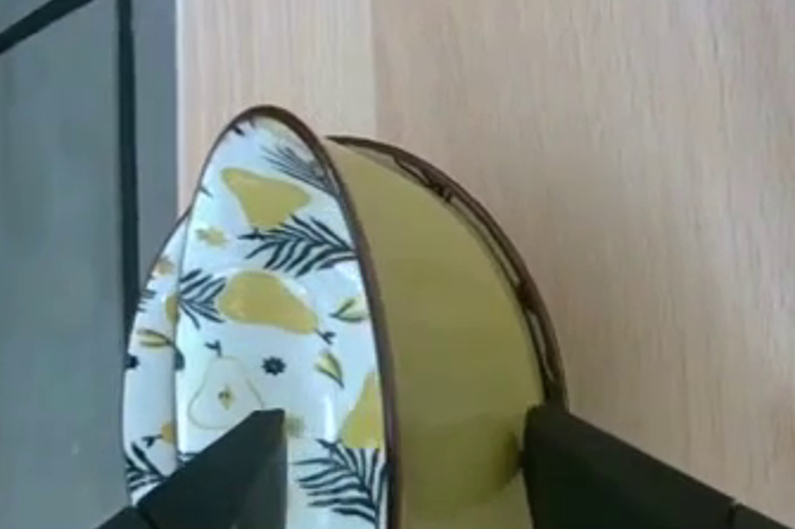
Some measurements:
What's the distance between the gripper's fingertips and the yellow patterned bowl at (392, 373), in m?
about 0.015 m
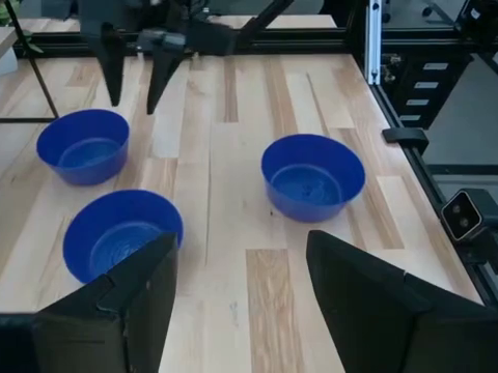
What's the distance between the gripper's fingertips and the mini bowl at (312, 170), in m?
about 0.369 m
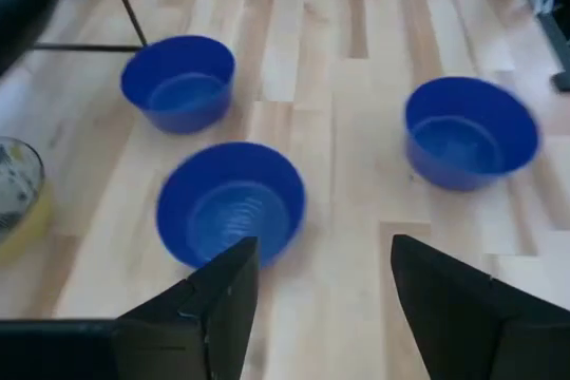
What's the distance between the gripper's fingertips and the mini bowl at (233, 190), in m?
about 0.227 m
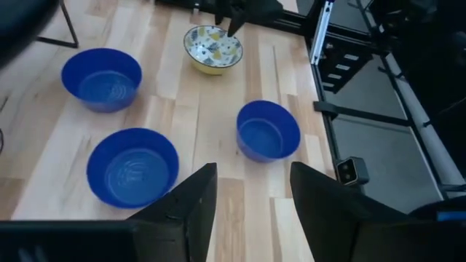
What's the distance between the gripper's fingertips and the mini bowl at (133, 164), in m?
about 0.309 m
